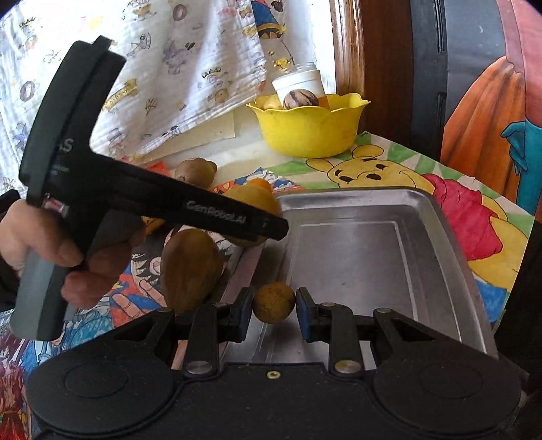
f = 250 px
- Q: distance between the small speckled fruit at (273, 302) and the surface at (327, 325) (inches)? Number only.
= 1.6
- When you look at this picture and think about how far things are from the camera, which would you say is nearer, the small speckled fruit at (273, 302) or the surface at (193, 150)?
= small speckled fruit at (273, 302)
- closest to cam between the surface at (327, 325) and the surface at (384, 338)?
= surface at (384, 338)
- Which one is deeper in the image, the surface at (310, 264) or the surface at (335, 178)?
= surface at (335, 178)
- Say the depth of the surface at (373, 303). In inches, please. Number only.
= 6.9
